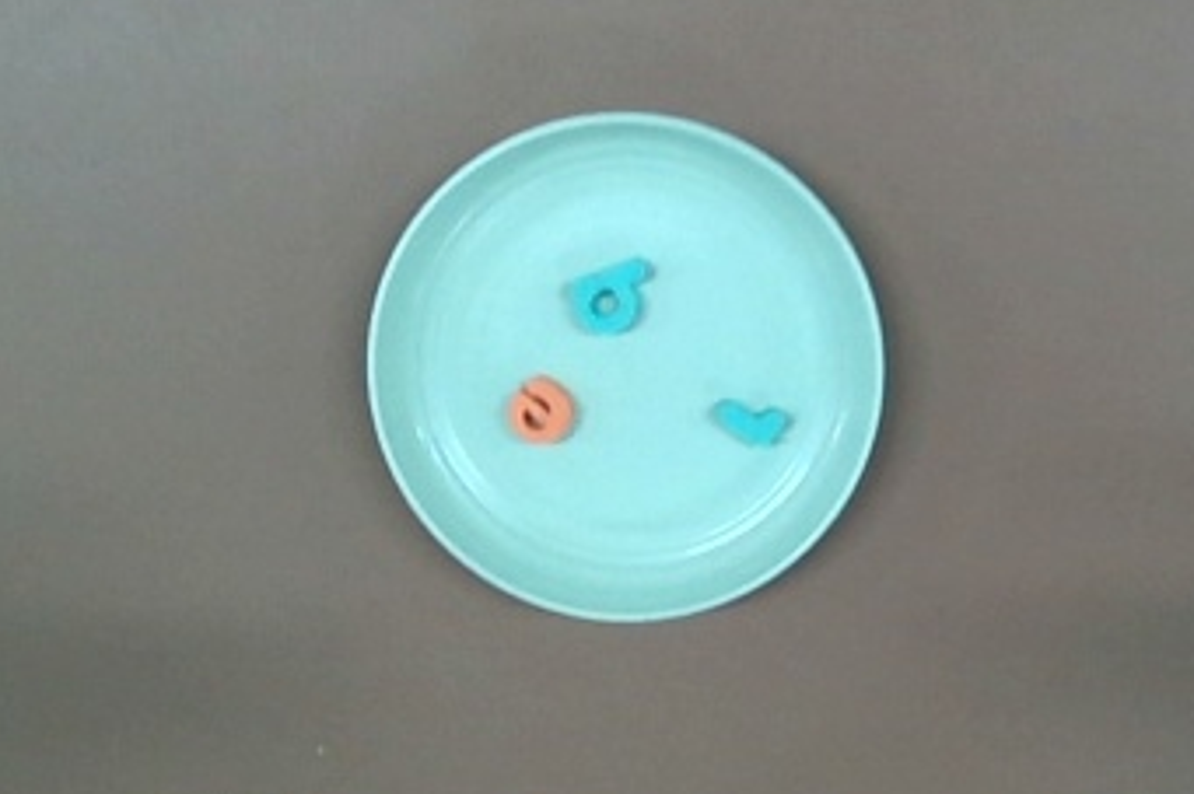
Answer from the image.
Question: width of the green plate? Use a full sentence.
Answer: The real-world width of the green plate is close to 19.8 cm.

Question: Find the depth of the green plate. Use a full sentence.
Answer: From where the picture was taken, the green plate is about 55.1 cm away.

